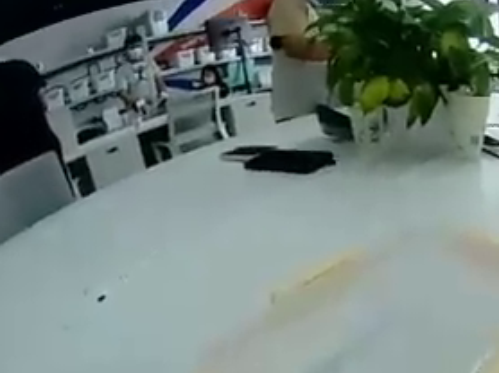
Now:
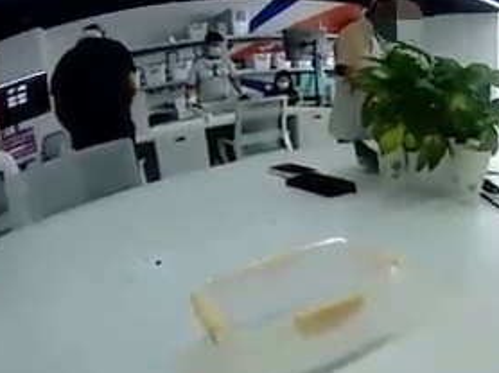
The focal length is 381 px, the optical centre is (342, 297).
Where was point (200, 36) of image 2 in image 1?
[119, 43]
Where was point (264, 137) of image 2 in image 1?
[200, 133]
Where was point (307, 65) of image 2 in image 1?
[232, 55]
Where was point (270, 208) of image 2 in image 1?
[234, 197]
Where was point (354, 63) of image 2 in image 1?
[293, 32]
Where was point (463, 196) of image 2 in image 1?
[464, 151]
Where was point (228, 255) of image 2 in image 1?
[197, 268]
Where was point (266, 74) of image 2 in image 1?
[191, 71]
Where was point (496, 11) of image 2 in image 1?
out of view
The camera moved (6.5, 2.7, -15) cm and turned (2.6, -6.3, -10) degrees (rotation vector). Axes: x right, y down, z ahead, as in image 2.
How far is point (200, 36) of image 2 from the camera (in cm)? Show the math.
Match in image 1: (119, 43)
Lens distortion: too large to triangulate
Depth by eye ≈ 413.4 cm
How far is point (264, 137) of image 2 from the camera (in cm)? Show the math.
Match in image 1: (200, 133)
Lens distortion: too large to triangulate
Depth by eye ≈ 297.6 cm
